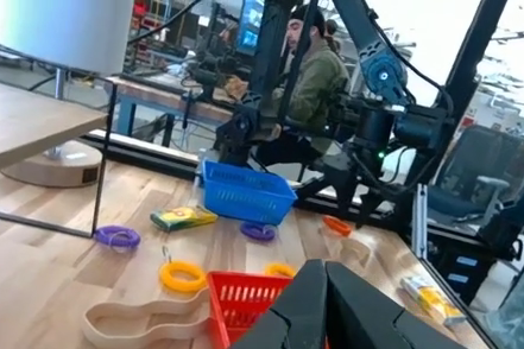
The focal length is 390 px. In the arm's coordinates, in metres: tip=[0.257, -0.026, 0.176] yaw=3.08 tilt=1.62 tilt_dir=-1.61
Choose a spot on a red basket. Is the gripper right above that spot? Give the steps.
Red basket: pixel (242, 292)
Spot straight below the gripper: below the picture
Error right in the picture ≈ -0.013 m
Error up in the picture ≈ 0.241 m
Picture right, in the arm's axes = (cos(yaw), sin(yaw)) = (cos(3.08), sin(3.08)) = (-0.998, 0.062)
Picture up, in the arm's axes = (-sin(yaw), cos(yaw)) = (-0.062, -0.998)
Move = error right * picture right + error up * picture up = -0.013 * (-0.998, 0.062) + 0.241 * (-0.062, -0.998) = (-0.002, -0.241) m
Target = tip + move = (0.257, -0.026) + (-0.002, -0.241) = (0.255, -0.267) m
Distance to move = sqrt((-0.002)^2 + (-0.241)^2) = 0.241 m
Lined up (within 0.02 m)? 0.241 >= 0.02, so no
